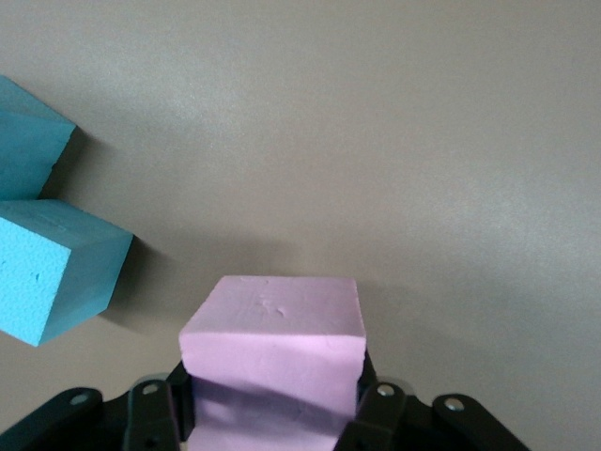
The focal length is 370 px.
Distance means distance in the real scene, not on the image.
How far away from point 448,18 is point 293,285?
0.188m

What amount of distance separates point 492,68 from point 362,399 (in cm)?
20.9

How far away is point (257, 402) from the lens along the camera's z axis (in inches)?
4.86

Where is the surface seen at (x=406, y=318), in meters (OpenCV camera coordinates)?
(0.069, 0.060, 0.245)

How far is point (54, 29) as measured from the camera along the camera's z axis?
0.757ft

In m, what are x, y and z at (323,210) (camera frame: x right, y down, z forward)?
(0.013, -0.012, 0.238)

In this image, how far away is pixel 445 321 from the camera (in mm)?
244

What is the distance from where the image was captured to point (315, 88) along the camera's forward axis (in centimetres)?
22.8

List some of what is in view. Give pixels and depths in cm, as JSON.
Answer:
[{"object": "pink cube", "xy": [272, 329], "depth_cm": 12.1}]

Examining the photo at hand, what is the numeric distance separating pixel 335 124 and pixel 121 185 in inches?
5.80

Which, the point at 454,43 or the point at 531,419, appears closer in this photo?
the point at 454,43

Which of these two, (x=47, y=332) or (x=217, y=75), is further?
(x=217, y=75)

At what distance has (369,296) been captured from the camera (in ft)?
0.799

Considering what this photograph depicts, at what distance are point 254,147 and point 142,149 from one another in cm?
7.5

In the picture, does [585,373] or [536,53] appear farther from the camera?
[585,373]

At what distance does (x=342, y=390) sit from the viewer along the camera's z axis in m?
0.121

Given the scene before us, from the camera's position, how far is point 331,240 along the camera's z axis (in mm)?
240

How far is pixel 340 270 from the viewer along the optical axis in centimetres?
24.2
